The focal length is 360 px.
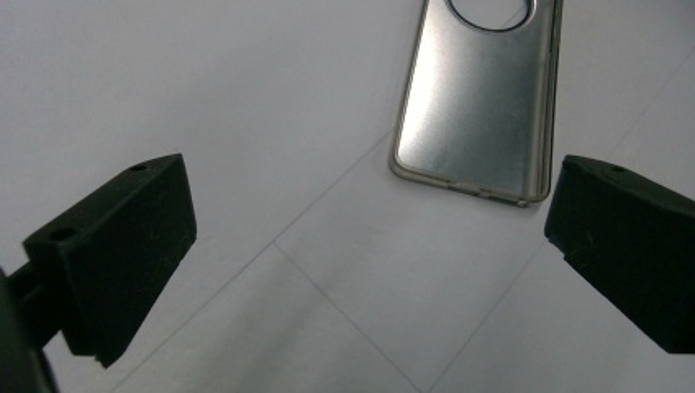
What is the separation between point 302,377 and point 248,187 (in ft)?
0.287

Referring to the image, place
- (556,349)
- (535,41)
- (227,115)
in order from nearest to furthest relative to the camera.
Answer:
(556,349)
(227,115)
(535,41)

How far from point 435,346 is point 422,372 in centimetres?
1.2

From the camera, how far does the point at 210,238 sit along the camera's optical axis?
16.2 centimetres

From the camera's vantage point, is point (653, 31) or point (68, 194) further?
point (653, 31)

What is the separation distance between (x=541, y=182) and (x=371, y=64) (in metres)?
0.109

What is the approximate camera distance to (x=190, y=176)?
0.558 ft

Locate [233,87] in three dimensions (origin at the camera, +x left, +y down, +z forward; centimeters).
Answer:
(6.0, -5.8, 18.7)

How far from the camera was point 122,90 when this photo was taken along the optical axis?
0.596ft

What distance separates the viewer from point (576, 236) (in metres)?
0.083

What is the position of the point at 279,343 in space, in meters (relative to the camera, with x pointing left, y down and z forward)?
(0.029, 0.062, 0.150)

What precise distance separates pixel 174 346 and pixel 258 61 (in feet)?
0.477

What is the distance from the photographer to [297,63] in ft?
0.637

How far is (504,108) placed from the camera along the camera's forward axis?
19.3 cm

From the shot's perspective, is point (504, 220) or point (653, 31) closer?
point (504, 220)

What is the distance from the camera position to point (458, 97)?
0.637 ft

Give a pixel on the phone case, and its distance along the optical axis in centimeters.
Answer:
(482, 105), 19.3 centimeters

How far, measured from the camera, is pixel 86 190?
164 mm
